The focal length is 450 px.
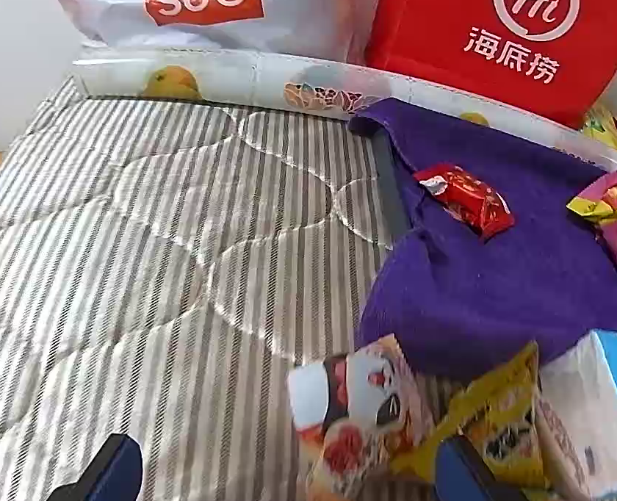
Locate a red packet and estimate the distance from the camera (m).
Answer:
[466, 197], 0.299 m

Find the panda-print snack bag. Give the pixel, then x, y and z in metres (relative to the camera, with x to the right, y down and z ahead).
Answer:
(355, 422), at (0.017, 0.058, 0.147)

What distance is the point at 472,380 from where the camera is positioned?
0.760 ft

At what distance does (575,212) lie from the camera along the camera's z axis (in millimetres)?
363

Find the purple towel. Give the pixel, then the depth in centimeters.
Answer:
[517,282], 28.9 centimeters

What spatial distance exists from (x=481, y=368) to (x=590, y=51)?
0.340 meters

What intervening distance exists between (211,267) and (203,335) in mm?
45

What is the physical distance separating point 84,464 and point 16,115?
0.546 m

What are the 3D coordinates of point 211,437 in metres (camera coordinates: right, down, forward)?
(-0.044, 0.083, 0.188)

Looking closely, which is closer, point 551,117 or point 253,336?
point 253,336

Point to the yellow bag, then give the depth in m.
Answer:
[502,422], 0.151 m

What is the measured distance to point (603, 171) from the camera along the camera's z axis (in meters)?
0.381

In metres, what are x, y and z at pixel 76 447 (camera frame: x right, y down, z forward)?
(-0.105, 0.085, 0.170)

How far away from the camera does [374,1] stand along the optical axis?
43.2cm

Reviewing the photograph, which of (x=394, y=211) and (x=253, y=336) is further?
(x=394, y=211)

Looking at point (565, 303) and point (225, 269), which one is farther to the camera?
point (565, 303)

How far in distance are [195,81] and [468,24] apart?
24.2 centimetres

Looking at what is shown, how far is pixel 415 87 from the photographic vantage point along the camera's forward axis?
34.9 cm

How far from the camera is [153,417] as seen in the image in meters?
0.188

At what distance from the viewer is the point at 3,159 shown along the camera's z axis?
0.927ft

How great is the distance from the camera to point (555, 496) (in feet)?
0.515
